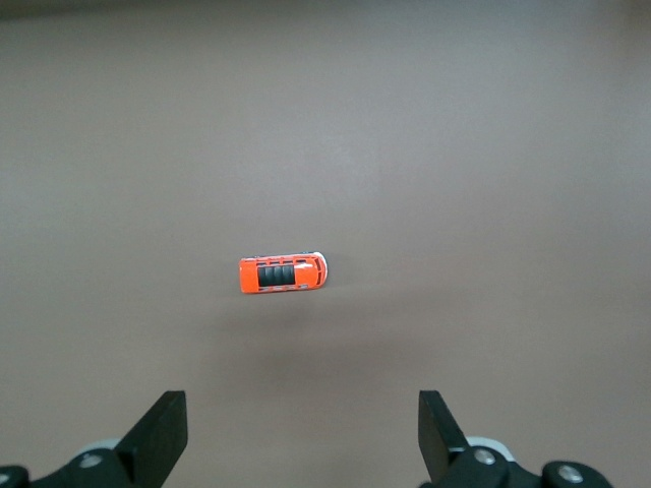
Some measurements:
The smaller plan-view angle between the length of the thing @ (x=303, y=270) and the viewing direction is 82 degrees.
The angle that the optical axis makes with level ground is 85 degrees.
